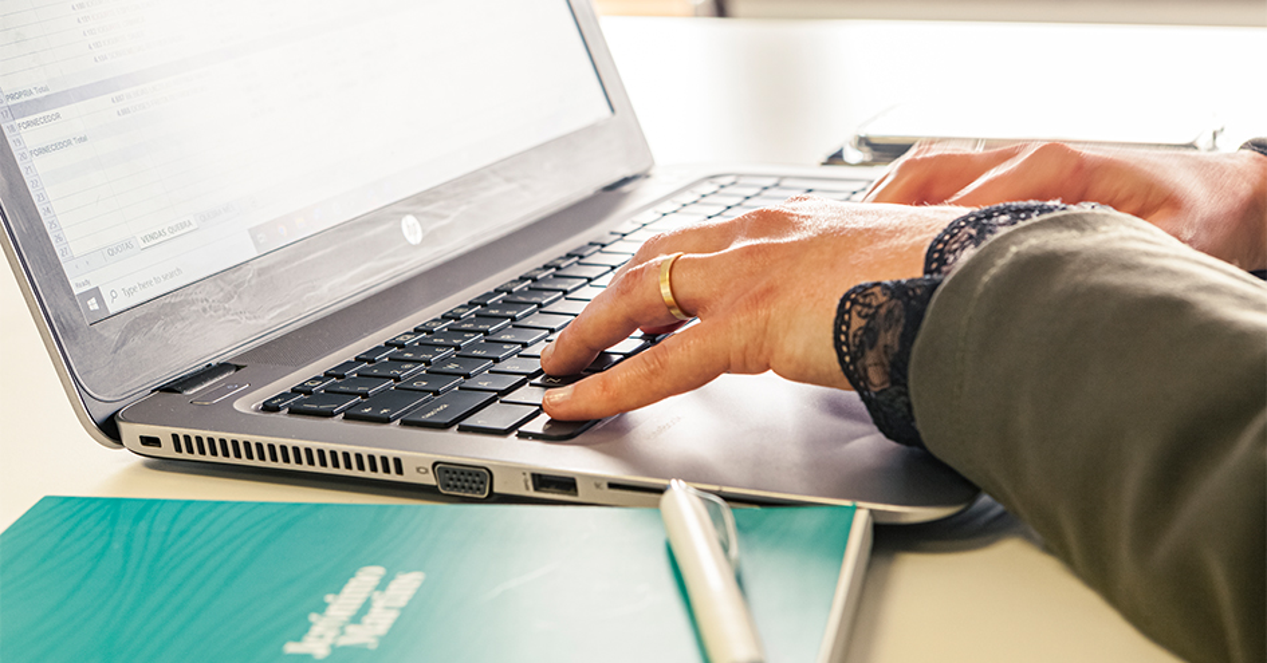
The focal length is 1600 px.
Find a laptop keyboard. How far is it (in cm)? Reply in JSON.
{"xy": [519, 326], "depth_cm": 63.0}
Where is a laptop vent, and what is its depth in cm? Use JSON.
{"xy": [284, 454], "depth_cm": 53.4}
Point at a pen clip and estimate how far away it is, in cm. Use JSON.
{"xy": [717, 520], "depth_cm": 46.0}
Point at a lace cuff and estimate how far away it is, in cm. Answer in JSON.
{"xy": [902, 316], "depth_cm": 48.3}
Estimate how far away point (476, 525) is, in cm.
48.2
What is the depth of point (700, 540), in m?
0.444
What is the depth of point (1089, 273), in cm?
45.9
